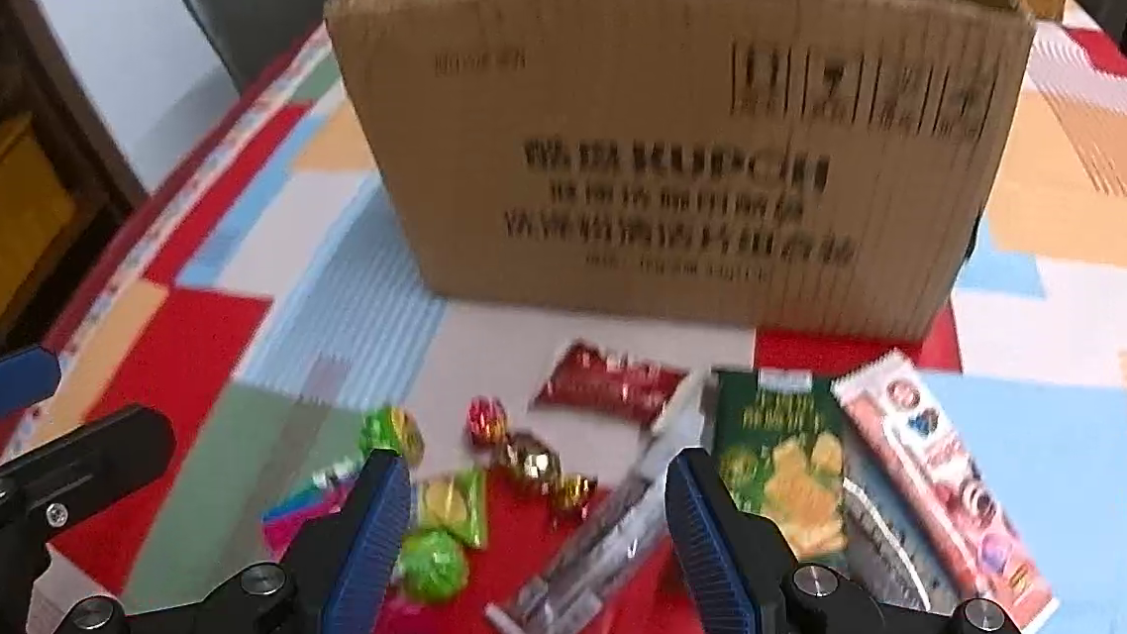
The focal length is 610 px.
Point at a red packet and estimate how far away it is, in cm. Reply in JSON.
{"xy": [609, 384], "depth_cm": 23.1}
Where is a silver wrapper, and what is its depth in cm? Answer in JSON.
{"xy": [589, 568], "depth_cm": 18.6}
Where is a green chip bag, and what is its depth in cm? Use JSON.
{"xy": [787, 469], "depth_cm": 18.3}
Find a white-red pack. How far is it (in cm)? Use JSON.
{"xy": [946, 488], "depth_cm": 17.0}
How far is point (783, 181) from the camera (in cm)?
18.3
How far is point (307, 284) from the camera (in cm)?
32.3
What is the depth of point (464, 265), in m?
0.266
